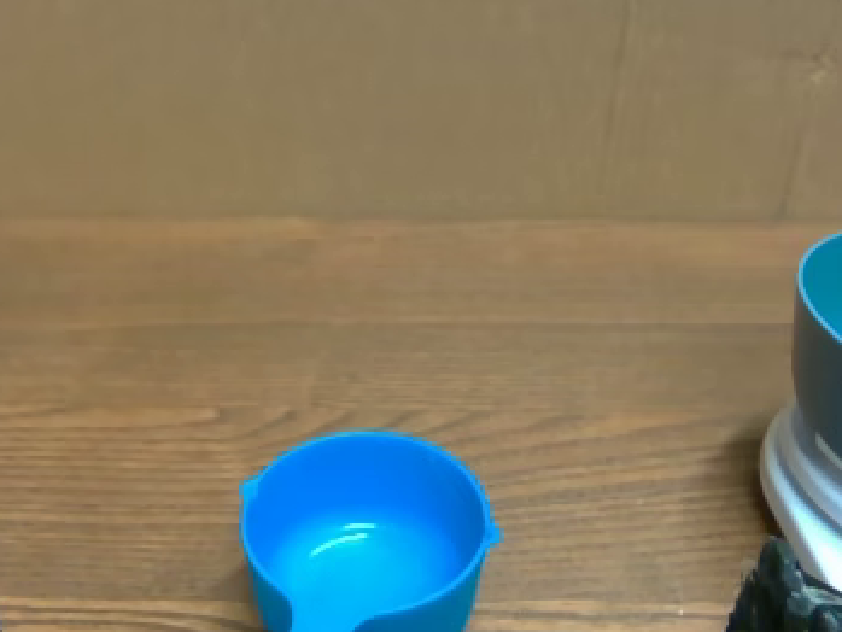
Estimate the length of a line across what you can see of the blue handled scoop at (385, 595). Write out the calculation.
Real size ≈ 7.1 cm
Endpoints: (254, 590), (474, 600)
Size in pixels = √((474 − 254)² + (600 − 590)²) = 220 px
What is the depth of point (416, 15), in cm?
54.4
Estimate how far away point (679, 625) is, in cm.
28.7
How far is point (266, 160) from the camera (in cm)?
59.7
